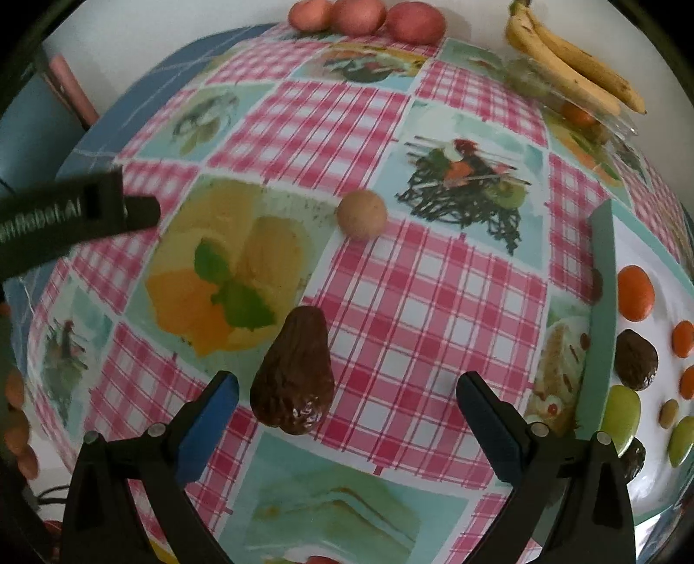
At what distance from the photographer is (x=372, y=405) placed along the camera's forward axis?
0.378ft

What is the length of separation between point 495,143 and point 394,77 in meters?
0.112

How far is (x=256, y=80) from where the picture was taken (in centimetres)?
19.2

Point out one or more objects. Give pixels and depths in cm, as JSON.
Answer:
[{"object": "checked worktop", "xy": [434, 303], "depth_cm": 12.7}]

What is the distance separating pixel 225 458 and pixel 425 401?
0.104 m

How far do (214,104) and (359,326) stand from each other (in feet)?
0.835

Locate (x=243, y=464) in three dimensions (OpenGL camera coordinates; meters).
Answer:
(-0.051, -0.084, -0.107)

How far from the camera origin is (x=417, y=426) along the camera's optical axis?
0.111 m

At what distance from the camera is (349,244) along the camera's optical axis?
0.451 ft

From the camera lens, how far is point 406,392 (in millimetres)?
116

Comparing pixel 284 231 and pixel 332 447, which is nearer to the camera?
pixel 332 447

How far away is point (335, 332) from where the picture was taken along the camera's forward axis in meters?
0.126

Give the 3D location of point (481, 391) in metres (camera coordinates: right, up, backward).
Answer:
(0.051, -0.036, -0.087)

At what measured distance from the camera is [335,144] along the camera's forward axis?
15.8cm

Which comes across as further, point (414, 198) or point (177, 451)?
point (414, 198)

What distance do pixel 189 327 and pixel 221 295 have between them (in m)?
0.027

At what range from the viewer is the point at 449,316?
12.5cm

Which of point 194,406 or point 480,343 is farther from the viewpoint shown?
point 480,343
